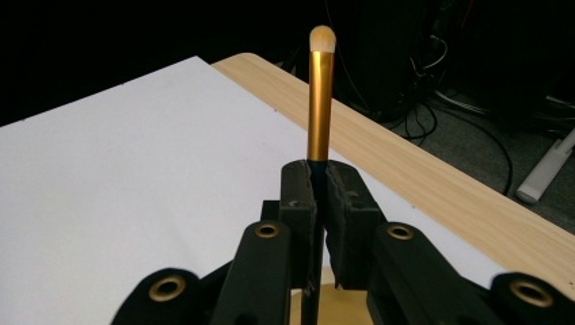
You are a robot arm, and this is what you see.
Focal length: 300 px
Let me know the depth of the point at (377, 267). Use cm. roughly 6.7 centimeters
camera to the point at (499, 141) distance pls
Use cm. roughly 128.5 centimeters
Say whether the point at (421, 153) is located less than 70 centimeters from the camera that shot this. yep
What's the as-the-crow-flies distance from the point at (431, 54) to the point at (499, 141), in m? roughly 0.484 meters
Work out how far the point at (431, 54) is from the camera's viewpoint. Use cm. roughly 130.7 centimeters
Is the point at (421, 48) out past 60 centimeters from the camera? yep
